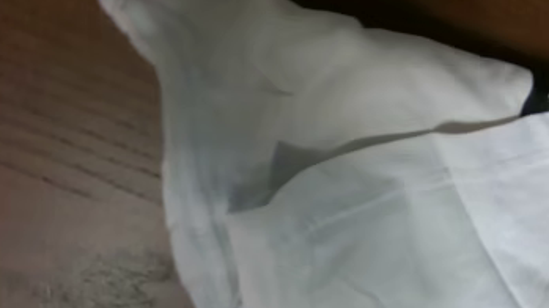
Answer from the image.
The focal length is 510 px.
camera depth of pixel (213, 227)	0.187m
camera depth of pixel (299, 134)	0.184m
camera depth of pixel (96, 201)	0.202m
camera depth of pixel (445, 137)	0.183m
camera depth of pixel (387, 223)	0.185m
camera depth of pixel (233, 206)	0.186m
